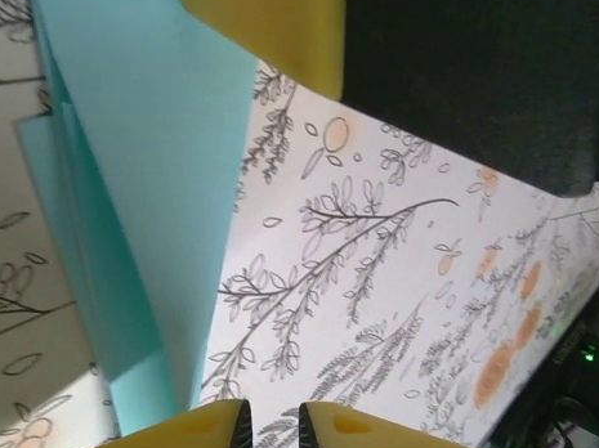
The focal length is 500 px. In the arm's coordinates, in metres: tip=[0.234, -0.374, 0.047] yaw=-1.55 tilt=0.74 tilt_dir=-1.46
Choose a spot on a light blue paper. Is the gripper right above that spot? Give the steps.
Light blue paper: at (114, 305)
Going straight down, the gripper lands at: (184, 351)
Gap right in the image ≈ -0.016 m
Gap up in the image ≈ 0.017 m
Image right, in the arm's axes = (cos(yaw), sin(yaw)) = (cos(-1.55), sin(-1.55)) = (0.021, -1.000)
Image up, in the arm's axes = (-sin(yaw), cos(yaw)) = (1.000, 0.021)
Move = gap right * image right + gap up * image up = -0.016 * (0.021, -1.000) + 0.017 * (1.000, 0.021) = (0.017, 0.016) m
New position = tip + move = (0.234, -0.374) + (0.017, 0.016) = (0.251, -0.358) m
Length of the move = sqrt(0.017^2 + 0.016^2) = 0.023 m
Lined up (within 0.02 m)? 0.023 >= 0.02, so no
